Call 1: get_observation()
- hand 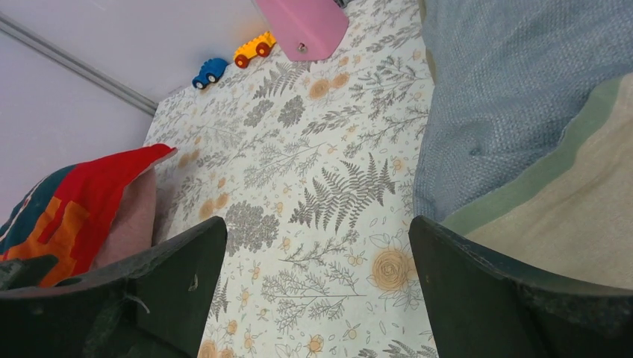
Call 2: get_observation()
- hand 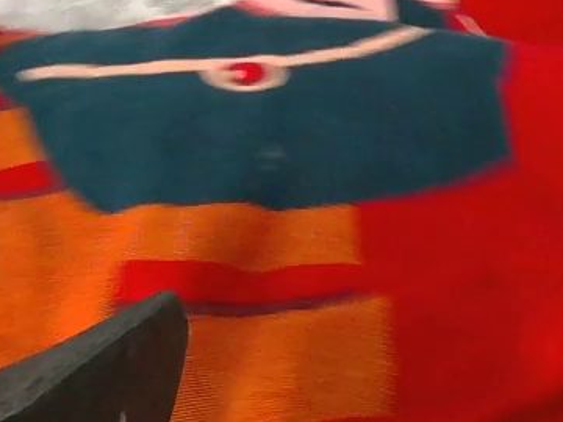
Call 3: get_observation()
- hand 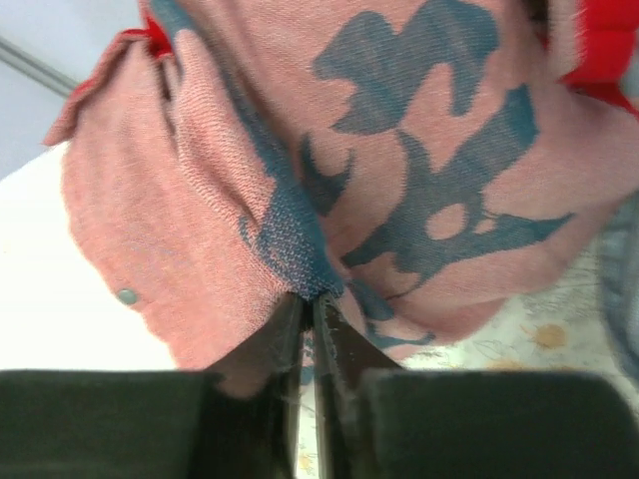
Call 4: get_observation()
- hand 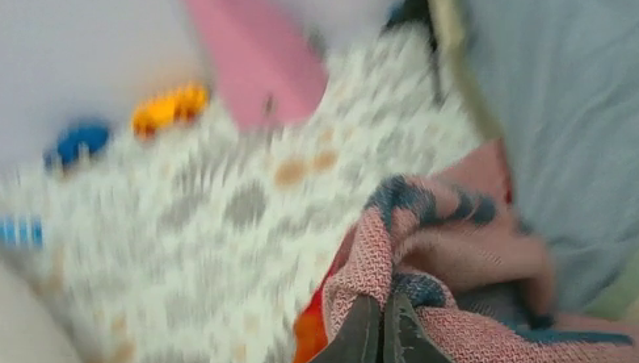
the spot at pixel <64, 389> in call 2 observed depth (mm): 98
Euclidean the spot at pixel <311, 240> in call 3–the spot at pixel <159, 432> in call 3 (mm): 109
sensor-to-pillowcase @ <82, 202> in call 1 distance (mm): 526
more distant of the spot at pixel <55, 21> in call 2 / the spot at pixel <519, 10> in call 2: spot at pixel <55, 21> in call 2
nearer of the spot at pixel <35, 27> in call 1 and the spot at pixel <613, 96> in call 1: spot at pixel <613, 96> in call 1
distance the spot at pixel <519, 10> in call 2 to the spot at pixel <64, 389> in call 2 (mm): 402
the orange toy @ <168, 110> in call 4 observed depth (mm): 771
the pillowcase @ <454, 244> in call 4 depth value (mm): 185
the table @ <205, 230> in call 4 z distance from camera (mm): 621
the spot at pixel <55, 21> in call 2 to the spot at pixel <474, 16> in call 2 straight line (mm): 313
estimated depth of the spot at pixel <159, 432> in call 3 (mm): 31
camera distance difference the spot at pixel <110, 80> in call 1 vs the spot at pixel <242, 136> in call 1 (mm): 265
